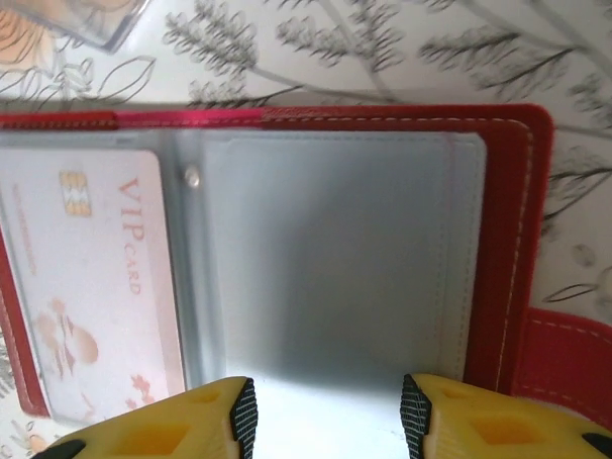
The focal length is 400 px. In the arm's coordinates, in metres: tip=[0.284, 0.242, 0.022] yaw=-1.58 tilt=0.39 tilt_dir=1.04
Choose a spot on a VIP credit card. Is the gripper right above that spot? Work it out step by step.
VIP credit card: at (92, 283)
Going straight down, the gripper lands at: (336, 382)
Error right in the picture: about -0.070 m
Error up in the picture: about 0.020 m
Picture right, in the arm's axes = (cos(yaw), sin(yaw)) = (cos(-1.58), sin(-1.58)) = (-0.009, -1.000)
Picture up, in the arm's axes = (-sin(yaw), cos(yaw)) = (1.000, -0.009)
Move = error right * picture right + error up * picture up = -0.070 * (-0.009, -1.000) + 0.020 * (1.000, -0.009) = (0.021, 0.070) m
Target = tip + move = (0.284, 0.242) + (0.021, 0.070) = (0.305, 0.312) m
Length of the move = sqrt(0.021^2 + 0.070^2) = 0.073 m
Lined up (within 0.02 m)? 0.073 >= 0.02, so no
